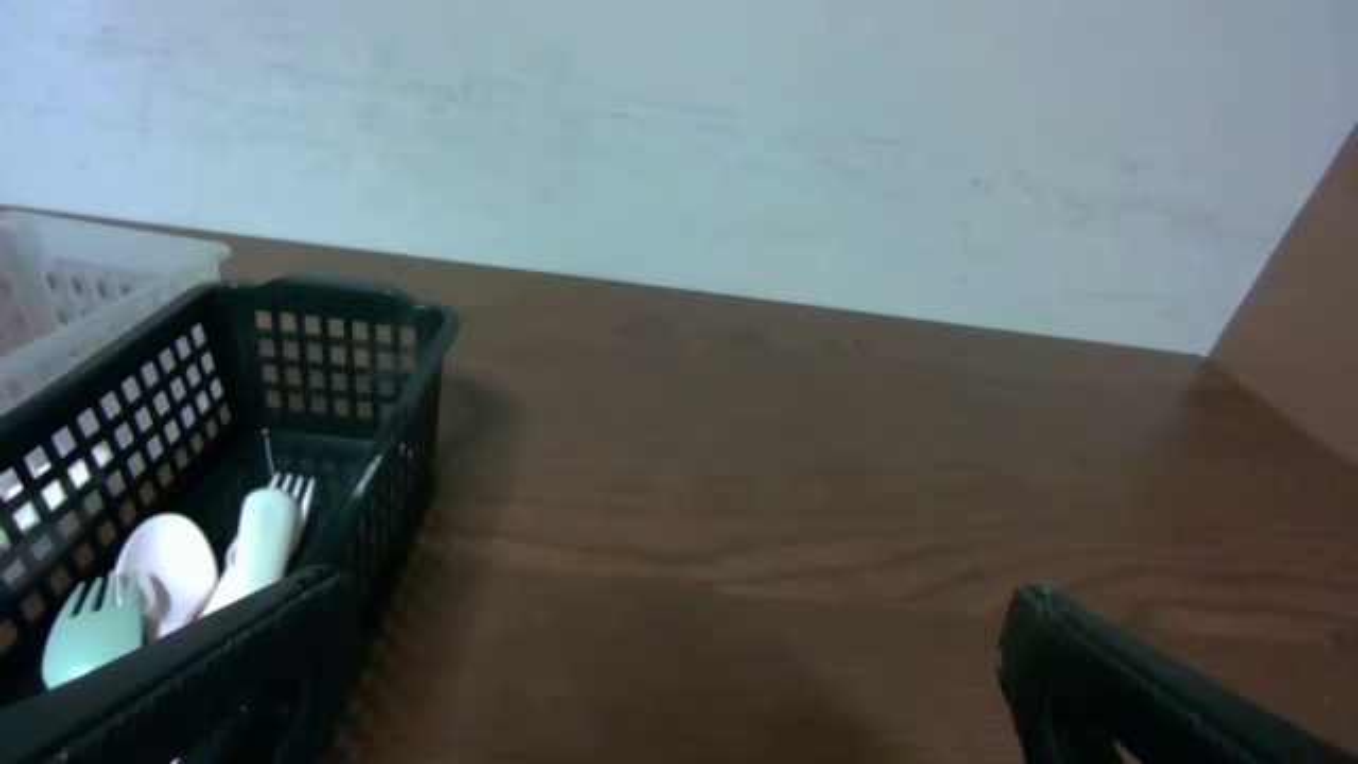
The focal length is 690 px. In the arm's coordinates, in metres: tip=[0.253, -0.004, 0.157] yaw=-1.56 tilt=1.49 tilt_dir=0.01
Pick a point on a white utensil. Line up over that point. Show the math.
White utensil: at (166, 561)
Spot straight below the gripper: below the picture
Offset right in the picture ≈ -0.193 m
Offset up in the picture ≈ 0.135 m
Picture right, in the arm's axes = (cos(yaw), sin(yaw)) = (cos(-1.56), sin(-1.56)) = (0.011, -1.000)
Picture up, in the arm's axes = (-sin(yaw), cos(yaw)) = (1.000, 0.011)
Move = offset right × picture right + offset up × picture up = -0.193 × (0.011, -1.000) + 0.135 × (1.000, 0.011) = (0.133, 0.194) m
Target = tip + move = (0.253, -0.004) + (0.133, 0.194) = (0.386, 0.190) m
Length of the move = √(0.133² + 0.194²) = 0.235 m
Lined up before moving (within 0.02 m)? 0.235 ≥ 0.02, so no
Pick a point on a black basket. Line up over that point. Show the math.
Black basket: at (276, 378)
Spot straight below the gripper: below the picture
Offset right in the picture ≈ -0.200 m
Offset up in the picture ≈ 0.245 m
Picture right, in the arm's axes = (cos(yaw), sin(yaw)) = (cos(-1.56), sin(-1.56)) = (0.011, -1.000)
Picture up, in the arm's axes = (-sin(yaw), cos(yaw)) = (1.000, 0.011)
Move = offset right × picture right + offset up × picture up = -0.200 × (0.011, -1.000) + 0.245 × (1.000, 0.011) = (0.243, 0.203) m
Target = tip + move = (0.253, -0.004) + (0.243, 0.203) = (0.496, 0.199) m
Length of the move = √(0.243² + 0.203²) = 0.317 m
Lined up before moving (within 0.02 m)? 0.317 ≥ 0.02, so no
